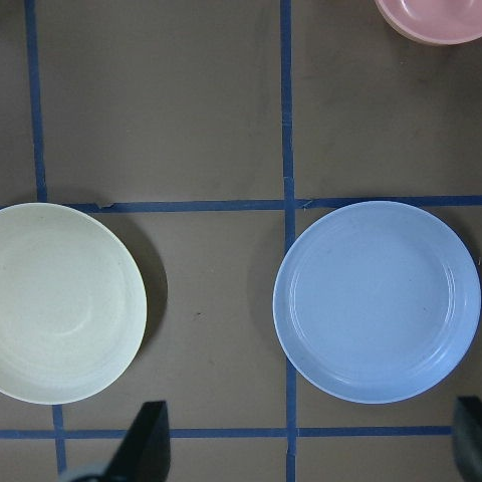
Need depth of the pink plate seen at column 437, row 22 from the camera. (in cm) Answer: Depth: 43.5 centimetres.
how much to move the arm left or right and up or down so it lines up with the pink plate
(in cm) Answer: Just 14.0 centimetres right and 23.0 centimetres up.
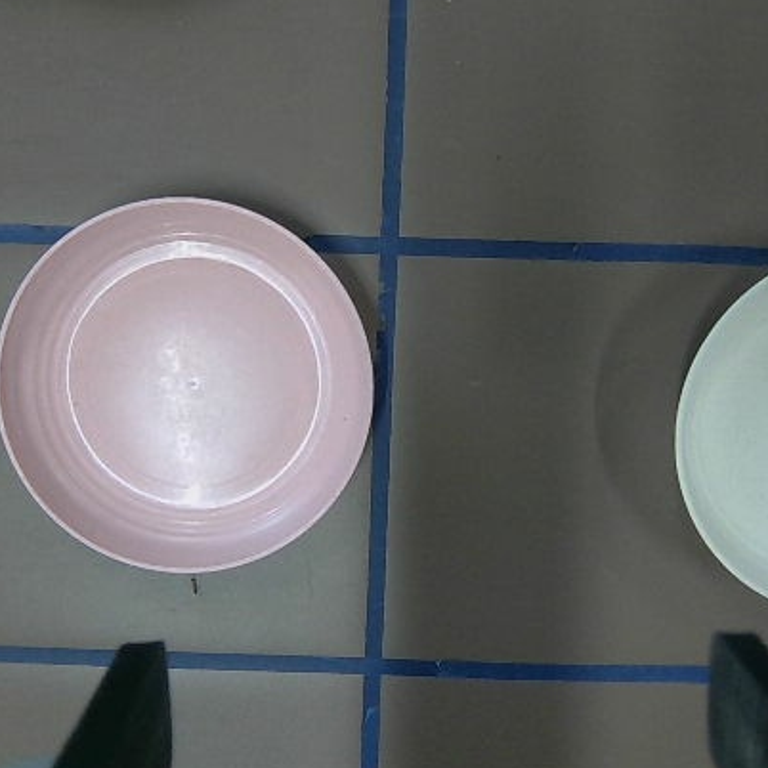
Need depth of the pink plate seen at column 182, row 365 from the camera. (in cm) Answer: Depth: 49.4 centimetres.
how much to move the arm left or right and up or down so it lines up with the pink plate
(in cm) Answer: Just 11.7 centimetres left and 0.5 centimetres up.
